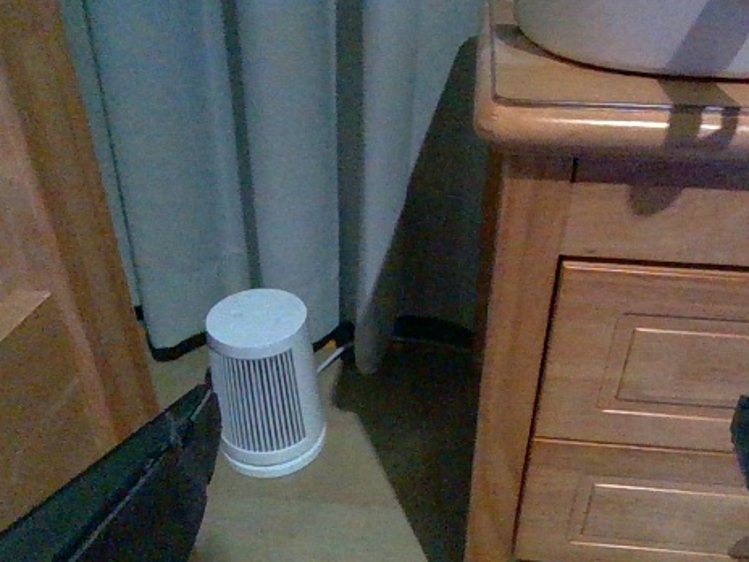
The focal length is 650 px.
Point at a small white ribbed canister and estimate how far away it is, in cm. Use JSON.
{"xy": [265, 385], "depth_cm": 71.3}
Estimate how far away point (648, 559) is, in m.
0.54
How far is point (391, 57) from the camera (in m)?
0.65
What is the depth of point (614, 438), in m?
0.46
